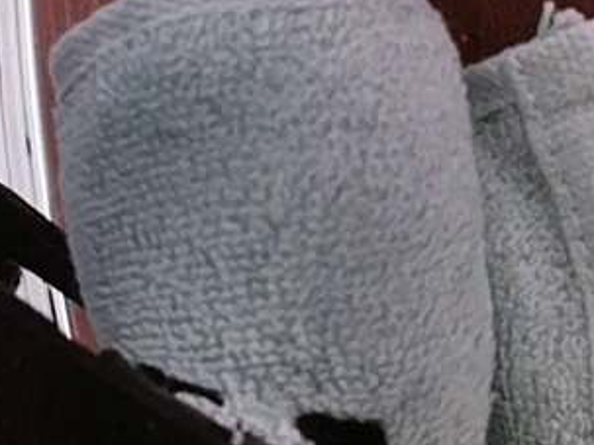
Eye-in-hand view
**Question:** What's the z-distance of pixel (559, 281) from the camera (cm)?
**Answer:** approx. 8.0 cm

**Question:** So how far away from us is pixel (418, 418) in this picture (cm)?
**Answer:** approx. 6.8 cm

**Question:** Going by depth from the camera, is pixel (391, 108) the nearer one relative to pixel (0, 4)?
**Answer:** yes

